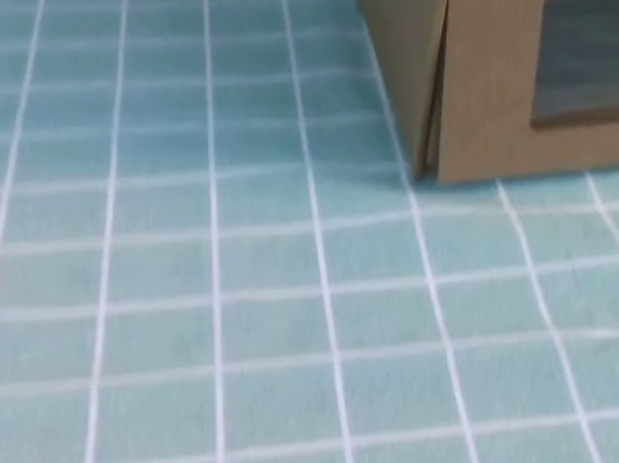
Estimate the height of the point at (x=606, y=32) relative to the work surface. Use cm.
Roughly 8.6 centimeters.

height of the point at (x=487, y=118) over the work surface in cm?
Roughly 4.8 centimeters.

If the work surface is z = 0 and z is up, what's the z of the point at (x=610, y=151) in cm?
Roughly 1.8 centimeters.

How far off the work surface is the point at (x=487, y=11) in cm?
Roughly 10.8 centimeters.

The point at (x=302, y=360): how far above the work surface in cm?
Roughly 0.0 centimeters.

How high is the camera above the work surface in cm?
Roughly 34.9 centimeters.

